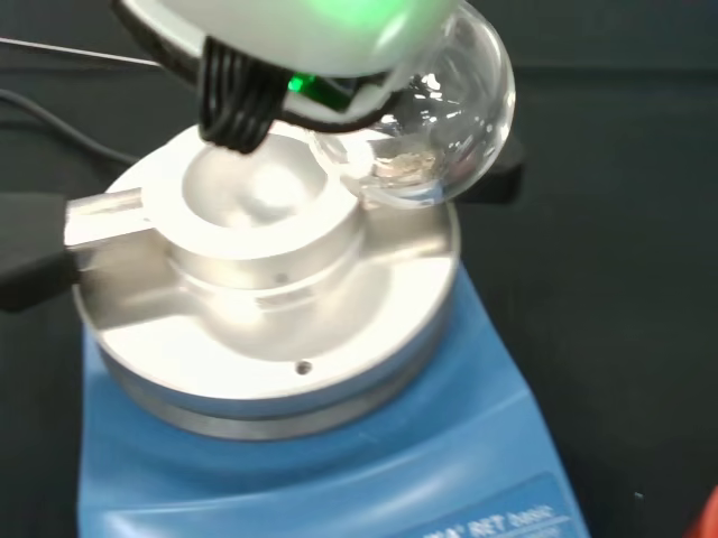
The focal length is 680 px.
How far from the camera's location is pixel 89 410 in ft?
0.821

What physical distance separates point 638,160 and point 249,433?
0.282 metres

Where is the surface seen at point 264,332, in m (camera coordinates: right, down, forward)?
(-0.033, 0.021, 0.231)

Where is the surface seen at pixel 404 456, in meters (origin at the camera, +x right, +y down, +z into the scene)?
(0.014, 0.064, 0.235)

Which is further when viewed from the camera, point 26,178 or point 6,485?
point 26,178

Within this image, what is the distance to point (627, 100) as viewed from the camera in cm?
43.3

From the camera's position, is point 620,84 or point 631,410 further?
point 620,84

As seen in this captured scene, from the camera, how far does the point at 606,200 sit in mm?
376

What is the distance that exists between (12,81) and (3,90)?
19 millimetres

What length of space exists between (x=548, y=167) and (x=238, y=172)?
8.28 inches

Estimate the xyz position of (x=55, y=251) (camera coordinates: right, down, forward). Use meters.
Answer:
(-0.101, -0.006, 0.227)

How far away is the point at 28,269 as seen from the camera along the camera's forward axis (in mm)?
223

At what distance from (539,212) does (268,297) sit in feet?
0.626

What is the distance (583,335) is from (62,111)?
1.116 ft

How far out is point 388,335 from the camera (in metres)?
0.229

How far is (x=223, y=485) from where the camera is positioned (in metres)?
0.229

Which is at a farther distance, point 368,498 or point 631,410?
point 631,410

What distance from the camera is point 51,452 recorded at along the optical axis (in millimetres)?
266

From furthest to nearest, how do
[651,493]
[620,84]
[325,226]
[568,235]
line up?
[620,84]
[568,235]
[651,493]
[325,226]

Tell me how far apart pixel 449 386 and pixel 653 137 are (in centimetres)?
24.4

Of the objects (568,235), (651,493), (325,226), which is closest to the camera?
(325,226)

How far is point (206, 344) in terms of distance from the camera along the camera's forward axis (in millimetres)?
228

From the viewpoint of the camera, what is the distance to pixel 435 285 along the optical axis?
0.794 ft
